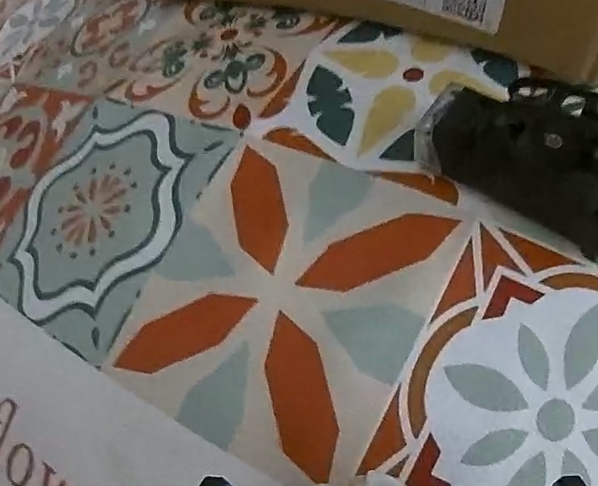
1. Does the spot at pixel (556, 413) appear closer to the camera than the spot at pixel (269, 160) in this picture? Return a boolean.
true
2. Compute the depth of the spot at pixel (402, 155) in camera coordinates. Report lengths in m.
0.177 metres
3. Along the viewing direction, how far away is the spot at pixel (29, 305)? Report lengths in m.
0.191 metres
